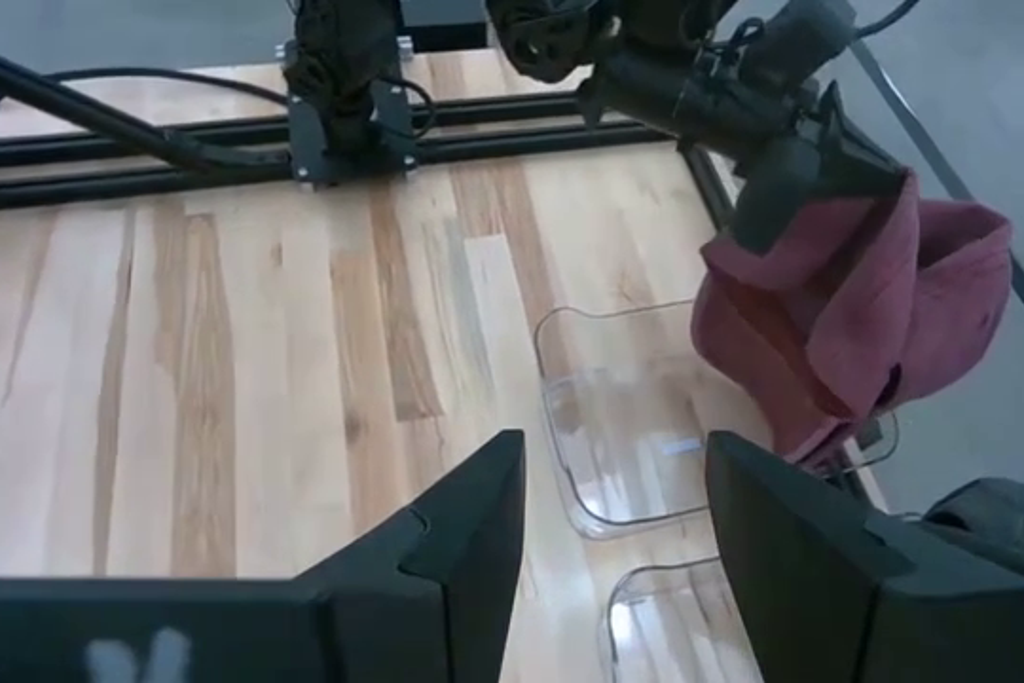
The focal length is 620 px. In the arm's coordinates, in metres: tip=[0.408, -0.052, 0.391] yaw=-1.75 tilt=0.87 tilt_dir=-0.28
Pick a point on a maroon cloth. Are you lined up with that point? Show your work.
Maroon cloth: pixel (844, 323)
Spot straight below the gripper: (504, 631)
Offset right in the picture ≈ 0.196 m
Offset up in the picture ≈ 0.165 m
Picture right, in the arm's axes = (cos(yaw), sin(yaw)) = (cos(-1.75), sin(-1.75)) = (-0.178, -0.984)
Picture up, in the arm's axes = (-sin(yaw), cos(yaw)) = (0.984, -0.178)
Move = offset right × picture right + offset up × picture up = 0.196 × (-0.178, -0.984) + 0.165 × (0.984, -0.178) = (0.127, -0.222) m
Target = tip + move = (0.408, -0.052) + (0.127, -0.222) = (0.535, -0.274) m
Length of the move = √(0.127² + (-0.222)²) = 0.256 m
Lined up (within 0.02 m)? 0.256 ≥ 0.02, so no
